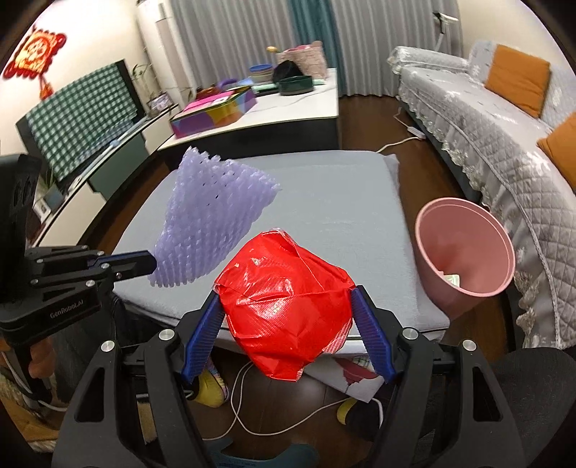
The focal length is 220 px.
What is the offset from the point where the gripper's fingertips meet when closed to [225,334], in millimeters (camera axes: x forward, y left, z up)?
(157, 90, -104)

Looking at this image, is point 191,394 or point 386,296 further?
point 191,394

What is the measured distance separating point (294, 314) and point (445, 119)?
1.090m

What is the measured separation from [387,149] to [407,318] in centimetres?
110.0

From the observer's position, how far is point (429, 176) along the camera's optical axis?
0.874 m

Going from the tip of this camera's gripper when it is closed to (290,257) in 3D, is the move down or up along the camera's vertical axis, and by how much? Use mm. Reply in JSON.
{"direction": "up", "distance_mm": 25}

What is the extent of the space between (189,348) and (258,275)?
52mm

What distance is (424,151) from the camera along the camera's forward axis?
1017 millimetres

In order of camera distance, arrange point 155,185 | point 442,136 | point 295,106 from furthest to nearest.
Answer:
point 155,185 → point 442,136 → point 295,106

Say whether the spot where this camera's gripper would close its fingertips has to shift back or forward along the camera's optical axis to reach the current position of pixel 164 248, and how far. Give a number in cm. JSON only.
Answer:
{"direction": "forward", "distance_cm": 3.0}

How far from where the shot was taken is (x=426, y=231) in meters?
0.441

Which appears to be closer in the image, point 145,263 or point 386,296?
point 145,263

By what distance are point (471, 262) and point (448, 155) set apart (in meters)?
0.619

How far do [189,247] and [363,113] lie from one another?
180.1cm

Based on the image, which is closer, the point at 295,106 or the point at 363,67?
the point at 295,106

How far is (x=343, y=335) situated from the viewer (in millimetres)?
102

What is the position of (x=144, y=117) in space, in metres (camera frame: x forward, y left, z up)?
(1.378, 1.221, 1.007)

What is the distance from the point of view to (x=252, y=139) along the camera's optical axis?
558 millimetres

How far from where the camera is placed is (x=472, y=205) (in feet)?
1.225

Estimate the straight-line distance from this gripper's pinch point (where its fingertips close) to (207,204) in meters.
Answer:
0.091

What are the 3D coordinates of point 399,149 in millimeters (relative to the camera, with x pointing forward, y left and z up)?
(1065, -624, 486)

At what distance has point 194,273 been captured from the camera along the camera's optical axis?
0.611 ft

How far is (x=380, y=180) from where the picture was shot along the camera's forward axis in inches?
16.99

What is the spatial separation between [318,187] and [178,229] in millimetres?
342

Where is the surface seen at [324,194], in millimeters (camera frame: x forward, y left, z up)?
(431, -72, 82)

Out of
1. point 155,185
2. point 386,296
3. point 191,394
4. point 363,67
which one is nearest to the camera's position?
point 386,296

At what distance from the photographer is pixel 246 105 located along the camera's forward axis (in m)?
0.630
